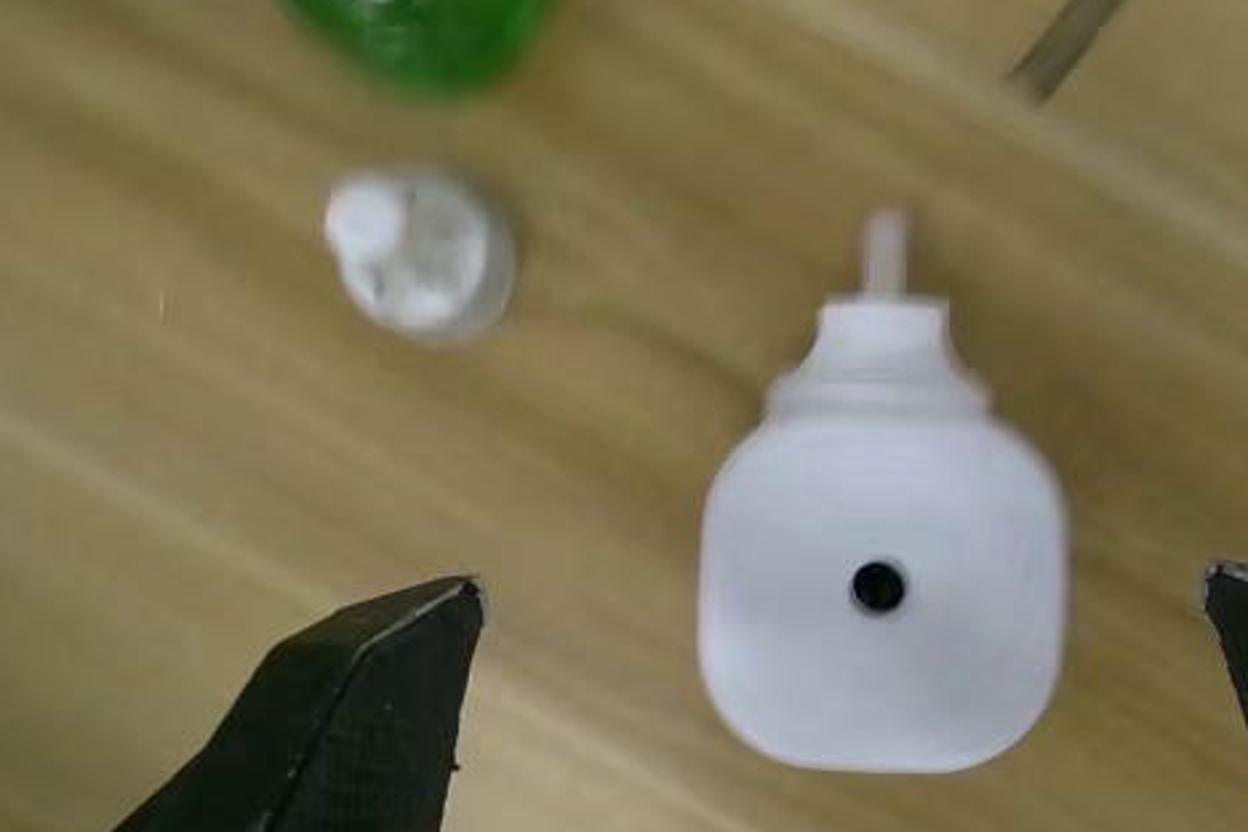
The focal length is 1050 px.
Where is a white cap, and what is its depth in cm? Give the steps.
Position in the image: (422, 249)
Edges: (338, 261), (514, 250)
Span in pixels = √((514 − 338)² + (261 − 250)²) = 176 px
Actual span ≈ 3.1 cm
Distance from the camera = focal length × actual span ÷ span in pixels = 1050 × 3.1 ÷ 176 = 18.5 cm
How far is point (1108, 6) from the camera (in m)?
0.19
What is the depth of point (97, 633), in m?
0.20
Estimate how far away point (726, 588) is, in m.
0.16
